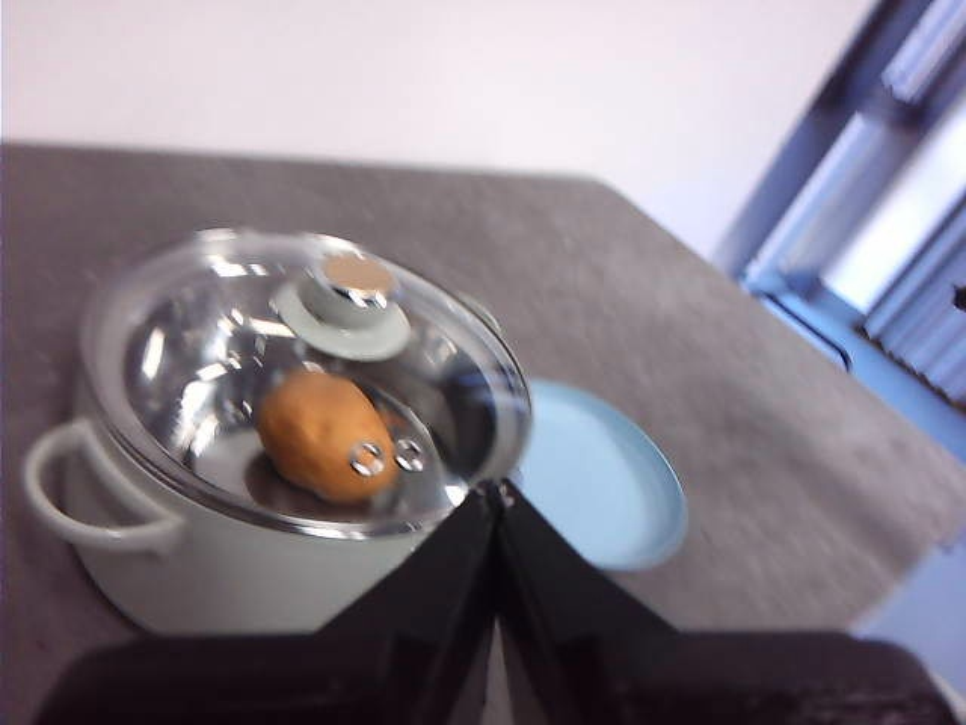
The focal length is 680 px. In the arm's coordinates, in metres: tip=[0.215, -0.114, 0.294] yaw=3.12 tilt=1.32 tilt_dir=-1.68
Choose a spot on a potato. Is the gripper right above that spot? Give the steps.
Potato: pixel (317, 419)
Spot straight below the gripper: below the picture
Gap right in the picture ~ -0.044 m
Gap up in the picture ~ 0.208 m
Picture right, in the arm's axes = (cos(yaw), sin(yaw)) = (cos(3.12), sin(3.12)) = (-1.000, 0.022)
Picture up, in the arm's axes = (-sin(yaw), cos(yaw)) = (-0.022, -1.000)
Move = gap right * picture right + gap up * picture up = -0.044 * (-1.000, 0.022) + 0.208 * (-0.022, -1.000) = (0.039, -0.209) m
New position = tip + move = (0.215, -0.114) + (0.039, -0.209) = (0.254, -0.323) m
Distance to move = sqrt(0.039**2 + (-0.209)**2) = 0.213 m
Lined up (within 0.02 m)? 0.213 >= 0.02, so no
